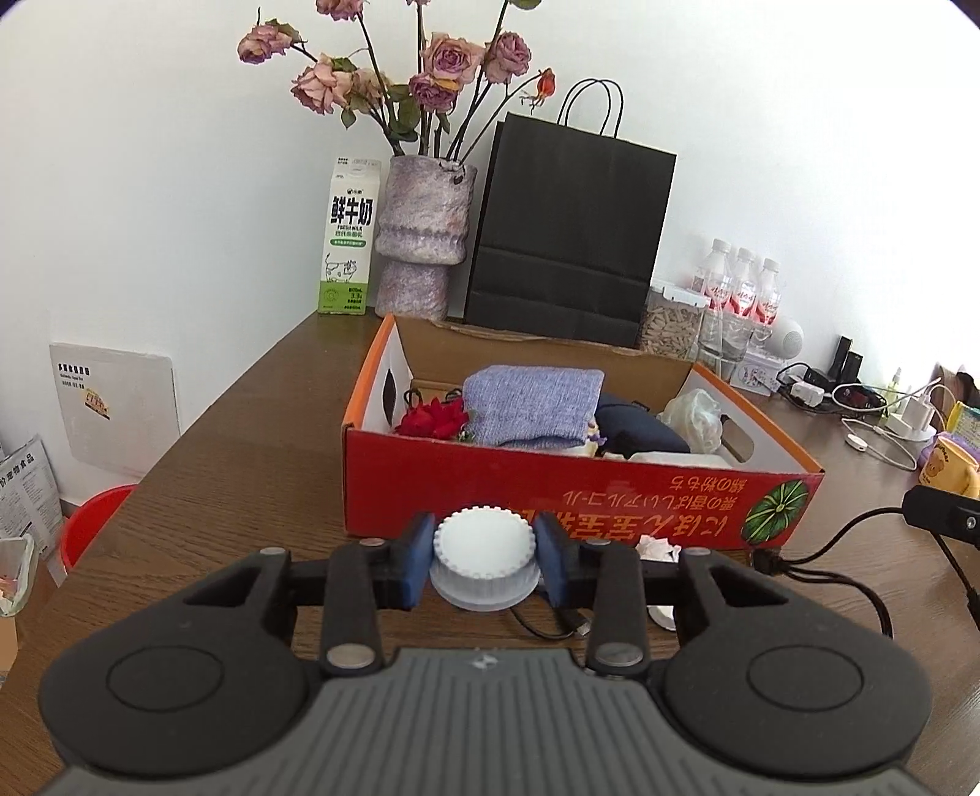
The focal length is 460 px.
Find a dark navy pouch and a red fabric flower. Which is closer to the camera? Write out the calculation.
Dark navy pouch: pixel (636, 423), depth ≈ 35.0 cm
Red fabric flower: pixel (431, 419), depth ≈ 29.1 cm
Compare the depths: 29.1 < 35.0
Closer: red fabric flower
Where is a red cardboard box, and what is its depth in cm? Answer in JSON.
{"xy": [552, 496], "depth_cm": 24.1}
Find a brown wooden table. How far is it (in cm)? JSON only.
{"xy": [244, 428], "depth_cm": 32.8}
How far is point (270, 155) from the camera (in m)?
0.614
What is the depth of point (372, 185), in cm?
57.6
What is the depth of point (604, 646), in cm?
6.1
